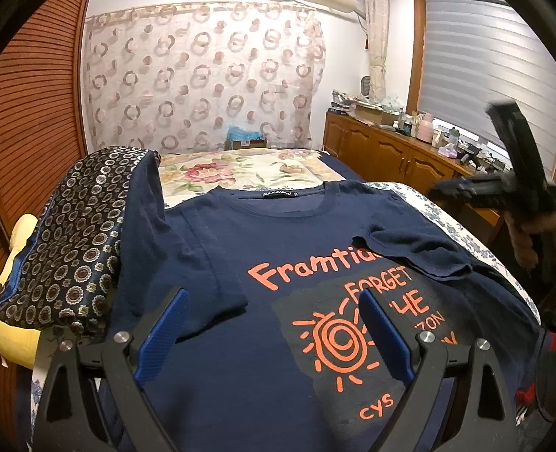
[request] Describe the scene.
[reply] A dark T-shirt with an orange print is spread out on a bed with a pale floral cover, with a dark patterned cushion to the left. A wooden cabinet topped with assorted items runs along the right side near a window with blinds. A pale patterned curtain hangs at the back, and gripper parts show in the foreground.
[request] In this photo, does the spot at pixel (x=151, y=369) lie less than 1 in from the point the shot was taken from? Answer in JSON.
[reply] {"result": false}
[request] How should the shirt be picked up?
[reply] Pinch a fold of the fabric gently and lift it slowly so it doesn't snag or stretch.
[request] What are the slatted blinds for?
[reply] Controlling light and privacy
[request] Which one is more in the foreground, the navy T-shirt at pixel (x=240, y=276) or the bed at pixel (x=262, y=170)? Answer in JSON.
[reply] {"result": "navy T-shirt"}
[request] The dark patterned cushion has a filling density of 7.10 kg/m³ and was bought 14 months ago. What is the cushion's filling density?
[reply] 7.10 kg/m³
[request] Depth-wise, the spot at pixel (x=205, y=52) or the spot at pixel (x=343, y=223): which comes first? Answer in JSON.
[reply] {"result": "spot at pixel (x=343, y=223)"}
